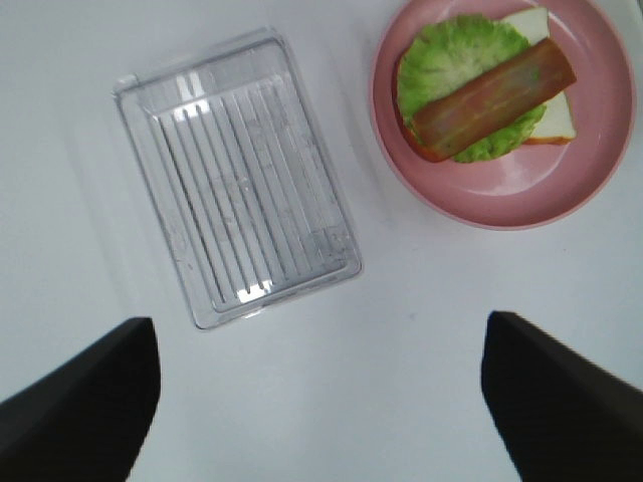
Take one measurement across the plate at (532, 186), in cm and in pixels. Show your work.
Physical span ≈ 20.5 cm
Edges: (371, 114), (634, 114)
Apparent span = 634 - 371 = 263 px
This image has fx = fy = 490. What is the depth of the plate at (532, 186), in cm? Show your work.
Depth = focal length · physical span / apparent span = 490 · 20.5 / 263 = 38.2 cm
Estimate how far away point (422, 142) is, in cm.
39.0
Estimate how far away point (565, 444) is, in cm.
8.7
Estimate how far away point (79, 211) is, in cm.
41.1
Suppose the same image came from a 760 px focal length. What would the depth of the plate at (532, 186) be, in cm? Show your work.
Depth = focal length · physical span / apparent span = 760 · 20.5 / 263 = 59.2 cm
